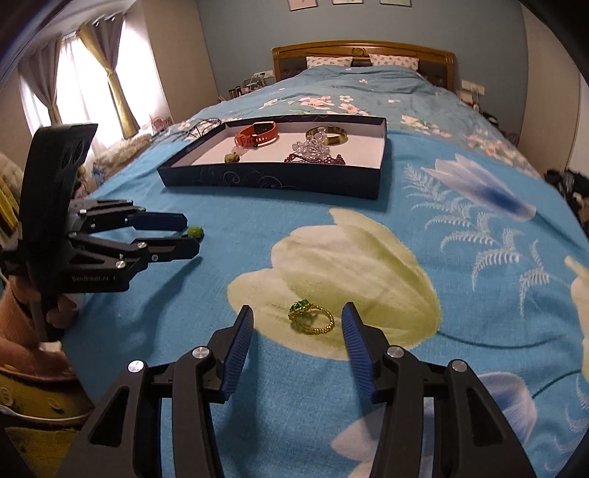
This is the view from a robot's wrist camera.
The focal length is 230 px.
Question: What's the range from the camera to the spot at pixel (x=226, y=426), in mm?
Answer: Around 89 mm.

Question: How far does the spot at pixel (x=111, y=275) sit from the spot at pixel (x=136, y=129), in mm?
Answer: Around 2724 mm.

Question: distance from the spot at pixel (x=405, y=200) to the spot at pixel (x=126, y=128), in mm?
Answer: Around 2775 mm.

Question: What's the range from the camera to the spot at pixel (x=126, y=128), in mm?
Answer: Around 1653 mm.

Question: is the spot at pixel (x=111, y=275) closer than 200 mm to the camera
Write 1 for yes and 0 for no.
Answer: 1

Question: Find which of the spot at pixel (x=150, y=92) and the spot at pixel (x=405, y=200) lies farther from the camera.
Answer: The spot at pixel (x=150, y=92).

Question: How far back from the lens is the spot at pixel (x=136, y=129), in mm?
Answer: Around 1752 mm.

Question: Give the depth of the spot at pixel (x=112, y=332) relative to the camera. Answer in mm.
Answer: Around 134 mm.

